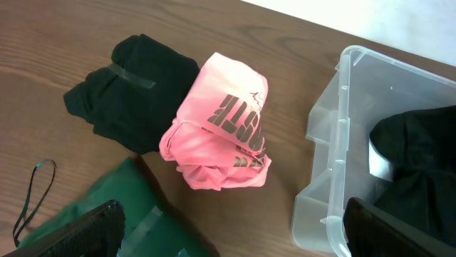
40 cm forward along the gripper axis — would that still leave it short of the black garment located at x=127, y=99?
nope
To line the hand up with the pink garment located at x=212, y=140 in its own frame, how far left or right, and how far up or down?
The sideways and vertical offset from the gripper's axis to the pink garment located at x=212, y=140 is 2.3 cm to the left and 7.7 cm down.
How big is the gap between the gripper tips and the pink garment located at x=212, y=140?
21.5 cm from the fingertips.
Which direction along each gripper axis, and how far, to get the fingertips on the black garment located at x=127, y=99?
Go 13.8 cm to the left, 2.9 cm down and 22.4 cm forward.
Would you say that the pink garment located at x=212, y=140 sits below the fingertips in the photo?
Nope.
